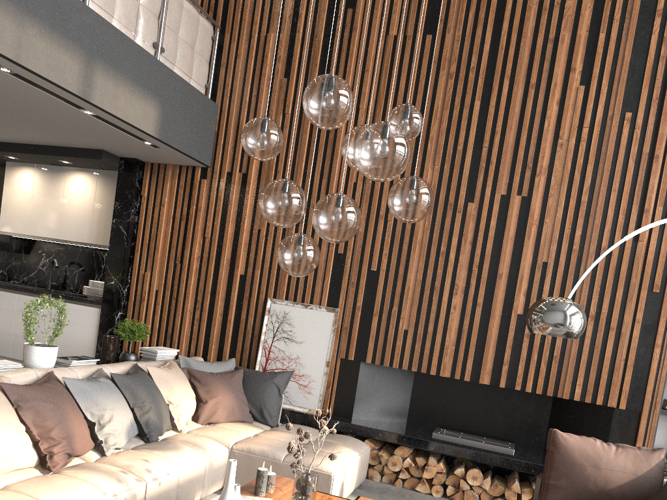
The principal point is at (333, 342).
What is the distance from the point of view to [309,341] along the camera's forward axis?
5.31m

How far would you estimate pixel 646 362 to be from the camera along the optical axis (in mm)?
4514

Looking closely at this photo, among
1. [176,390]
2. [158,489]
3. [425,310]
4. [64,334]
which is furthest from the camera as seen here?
[64,334]

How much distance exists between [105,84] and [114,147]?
132 cm

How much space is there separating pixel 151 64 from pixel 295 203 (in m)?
2.73

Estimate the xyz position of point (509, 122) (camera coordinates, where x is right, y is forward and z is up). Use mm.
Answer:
(1474, 4769, 1841)

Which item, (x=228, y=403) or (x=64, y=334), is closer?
(x=228, y=403)

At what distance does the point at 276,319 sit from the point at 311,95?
126 inches

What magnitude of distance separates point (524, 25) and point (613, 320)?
8.35 feet

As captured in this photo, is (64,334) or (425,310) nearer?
(425,310)

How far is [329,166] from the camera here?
529 cm

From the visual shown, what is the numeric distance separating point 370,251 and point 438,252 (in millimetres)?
606

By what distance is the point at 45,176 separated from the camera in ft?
20.9

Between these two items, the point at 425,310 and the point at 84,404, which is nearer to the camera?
the point at 84,404

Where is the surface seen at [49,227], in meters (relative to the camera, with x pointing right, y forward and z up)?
(-3.17, 6.37, 1.29)

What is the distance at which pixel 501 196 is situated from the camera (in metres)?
4.83

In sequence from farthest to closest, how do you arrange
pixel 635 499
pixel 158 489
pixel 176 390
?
pixel 176 390
pixel 635 499
pixel 158 489

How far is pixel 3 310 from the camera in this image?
636 cm

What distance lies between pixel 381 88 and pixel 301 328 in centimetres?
228

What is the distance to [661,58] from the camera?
4.43m

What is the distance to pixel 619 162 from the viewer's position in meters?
4.53

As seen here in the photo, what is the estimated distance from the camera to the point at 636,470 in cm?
362

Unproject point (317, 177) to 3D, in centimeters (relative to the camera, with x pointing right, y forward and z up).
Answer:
(-15, 531, 154)
